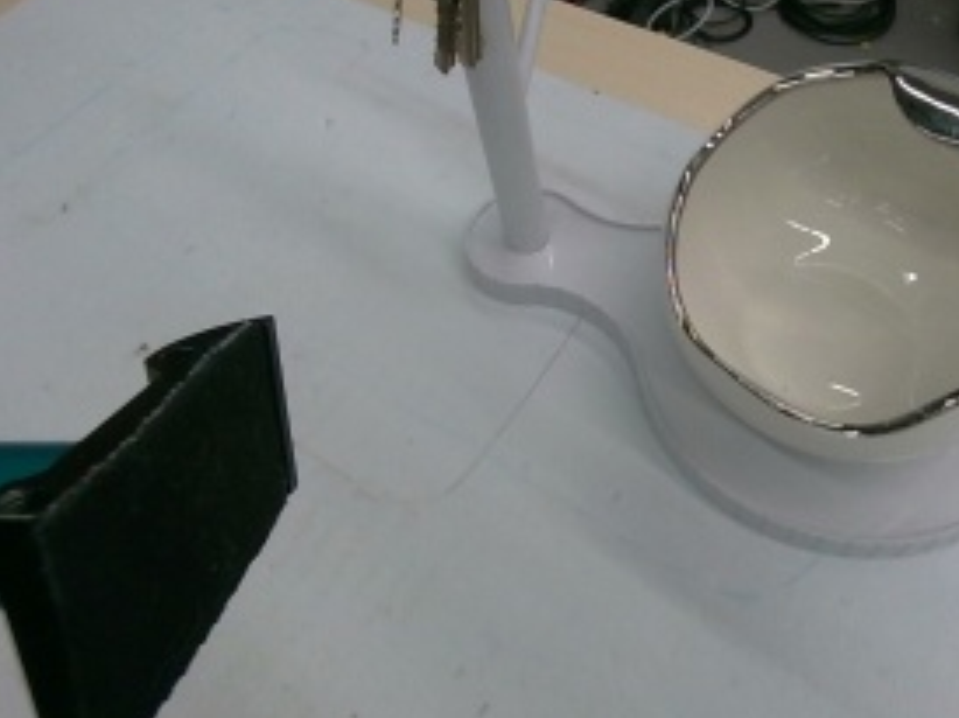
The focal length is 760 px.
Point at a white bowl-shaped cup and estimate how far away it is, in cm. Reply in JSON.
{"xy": [873, 246], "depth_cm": 29.8}
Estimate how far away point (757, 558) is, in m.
0.279
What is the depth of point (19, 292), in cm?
37.3
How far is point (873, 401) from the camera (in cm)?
28.9
